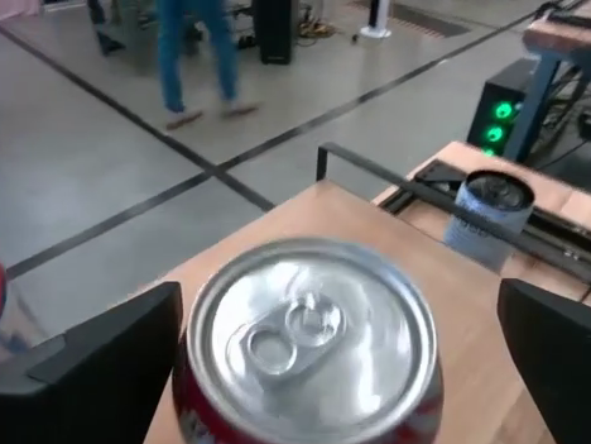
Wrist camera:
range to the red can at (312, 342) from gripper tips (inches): 0.8
